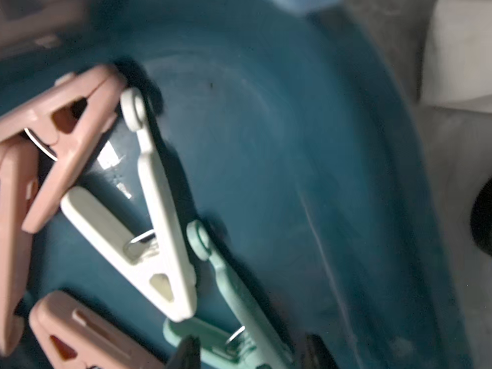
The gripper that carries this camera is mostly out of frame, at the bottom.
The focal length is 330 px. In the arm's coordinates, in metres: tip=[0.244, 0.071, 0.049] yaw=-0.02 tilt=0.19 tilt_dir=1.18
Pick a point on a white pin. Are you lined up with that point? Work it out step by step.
White pin: pixel (153, 265)
Where the gripper would land: (237, 287)
Offset right in the picture ≈ -0.030 m
Offset up in the picture ≈ 0.009 m
Picture right, in the arm's axes = (cos(yaw), sin(yaw)) = (cos(-0.02), sin(-0.02)) = (1.000, -0.020)
Picture up, in the arm's axes = (-sin(yaw), cos(yaw)) = (0.020, 1.000)
Move = offset right * picture right + offset up * picture up = -0.030 * (1.000, -0.020) + 0.009 * (0.020, 1.000) = (-0.030, 0.010) m
Target = tip + move = (0.244, 0.071) + (-0.030, 0.010) = (0.214, 0.081) m
Distance to move = sqrt((-0.030)^2 + 0.010^2) = 0.032 m
Lined up (within 0.02 m)? 0.032 >= 0.02, so no
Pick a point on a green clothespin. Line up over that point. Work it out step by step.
Green clothespin: pixel (249, 354)
Where the gripper would land: (237, 287)
Offset right in the picture ≈ 0.005 m
Offset up in the picture ≈ -0.029 m
Picture right, in the arm's axes = (cos(yaw), sin(yaw)) = (cos(-0.02), sin(-0.02)) = (1.000, -0.020)
Picture up, in the arm's axes = (-sin(yaw), cos(yaw)) = (0.020, 1.000)
Move = offset right * picture right + offset up * picture up = 0.005 * (1.000, -0.020) + (-0.029) * (0.020, 1.000) = (0.004, -0.029) m
Target = tip + move = (0.244, 0.071) + (0.004, -0.029) = (0.248, 0.042) m
Distance to move = sqrt(0.004^2 + (-0.029)^2) = 0.029 m
Lined up already (within 0.02 m)? 0.029 >= 0.02, so no
